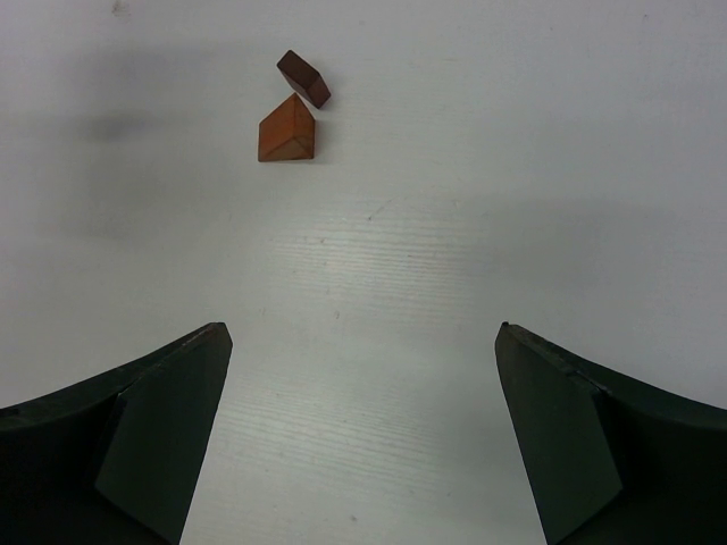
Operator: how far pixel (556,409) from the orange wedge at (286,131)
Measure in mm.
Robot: 233mm
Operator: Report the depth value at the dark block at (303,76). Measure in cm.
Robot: 28.6cm
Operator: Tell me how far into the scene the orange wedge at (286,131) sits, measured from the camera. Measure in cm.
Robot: 28.0cm
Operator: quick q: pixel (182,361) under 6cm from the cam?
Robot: no
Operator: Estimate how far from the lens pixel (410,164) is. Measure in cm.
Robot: 29.8cm
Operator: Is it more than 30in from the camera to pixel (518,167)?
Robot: no
